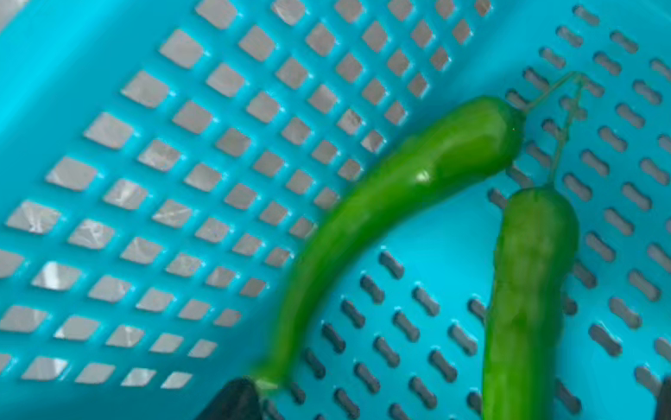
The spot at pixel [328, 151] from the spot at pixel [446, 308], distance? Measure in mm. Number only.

56

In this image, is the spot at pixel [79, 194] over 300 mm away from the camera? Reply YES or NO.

NO

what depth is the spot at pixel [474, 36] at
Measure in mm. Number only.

176

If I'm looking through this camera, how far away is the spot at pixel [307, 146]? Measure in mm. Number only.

162

